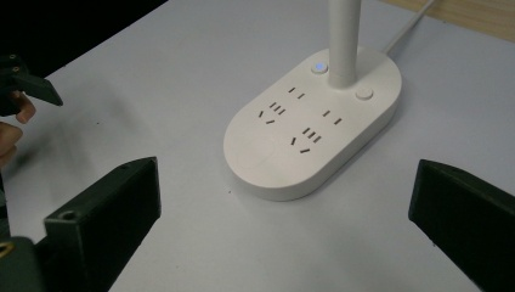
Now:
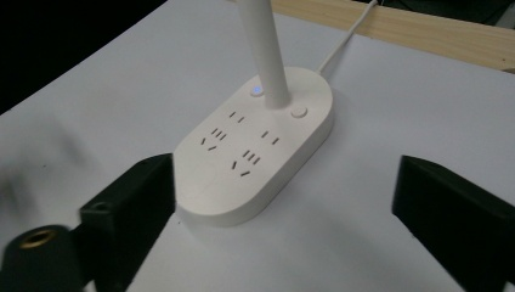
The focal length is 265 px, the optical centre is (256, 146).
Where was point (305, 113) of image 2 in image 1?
[371, 96]
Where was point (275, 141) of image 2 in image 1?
[337, 121]
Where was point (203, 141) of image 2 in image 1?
[261, 114]
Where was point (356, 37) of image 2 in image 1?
[426, 19]
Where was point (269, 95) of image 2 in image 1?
[333, 74]
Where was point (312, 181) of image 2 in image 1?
[370, 166]
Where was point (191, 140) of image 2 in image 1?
[247, 112]
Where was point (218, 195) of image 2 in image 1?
[275, 169]
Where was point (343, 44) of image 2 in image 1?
[411, 26]
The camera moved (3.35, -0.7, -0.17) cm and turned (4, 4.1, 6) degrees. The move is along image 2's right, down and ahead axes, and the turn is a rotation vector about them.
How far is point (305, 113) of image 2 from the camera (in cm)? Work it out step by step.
In image 1: (371, 96)
Lens distortion: small
Corrected for the turn = (371, 96) rotated by (-4, -4.1, -6) degrees = (343, 106)
Disparity in x = 343 − 305 = 38 px
Pixels from centre = 343 − 256 = 87 px
Depth = (focal length × move right − pixels from centre × move ahead) ÷ disparity = (265 × 3.35 − 87 × (-0.17)) ÷ 38 = (887.75 − (-14.79)) ÷ 38 = 902.54 ÷ 38 = 23.8 cm
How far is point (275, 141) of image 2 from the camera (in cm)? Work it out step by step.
In image 1: (337, 121)
Lens distortion: small
Corrected for the turn = (337, 121) rotated by (-4, -4.1, -6) degrees = (314, 133)
Disparity in x = 314 − 275 = 39 px
Pixels from centre = 314 − 256 = 58 px
Depth = (focal length × move right − pixels from centre × move ahead) ÷ disparity = (265 × 3.35 − 58 × (-0.17)) ÷ 39 = (887.75 − (-9.86)) ÷ 39 = 897.61 ÷ 39 = 23.0 cm
